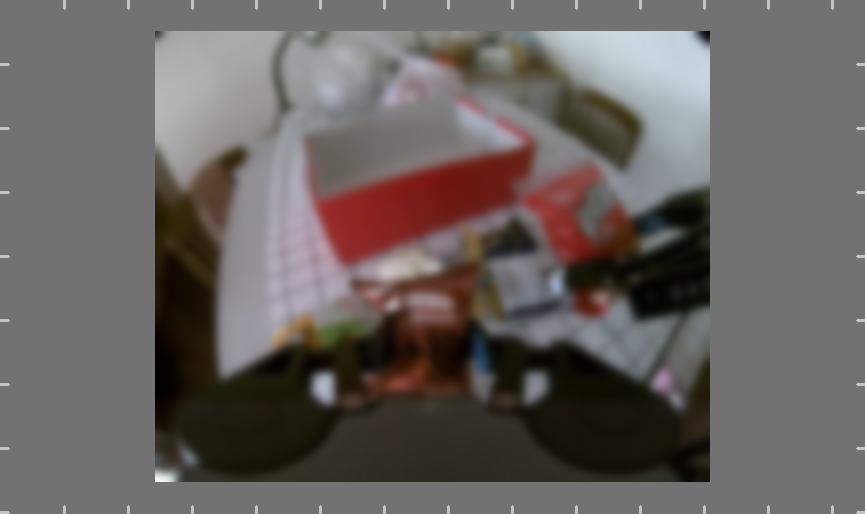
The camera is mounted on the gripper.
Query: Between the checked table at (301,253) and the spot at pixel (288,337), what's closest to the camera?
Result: the spot at pixel (288,337)
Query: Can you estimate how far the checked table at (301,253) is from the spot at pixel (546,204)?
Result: 12.6 in
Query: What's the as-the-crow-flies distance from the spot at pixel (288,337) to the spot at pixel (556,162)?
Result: 21.1 in
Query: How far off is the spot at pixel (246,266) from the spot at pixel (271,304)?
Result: 4.2 in
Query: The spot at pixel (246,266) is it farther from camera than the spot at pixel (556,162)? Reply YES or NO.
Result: NO
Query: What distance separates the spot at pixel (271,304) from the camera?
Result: 11.4 in
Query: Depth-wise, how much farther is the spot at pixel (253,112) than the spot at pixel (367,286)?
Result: 23.1 in
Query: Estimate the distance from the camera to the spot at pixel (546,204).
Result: 5.8 in
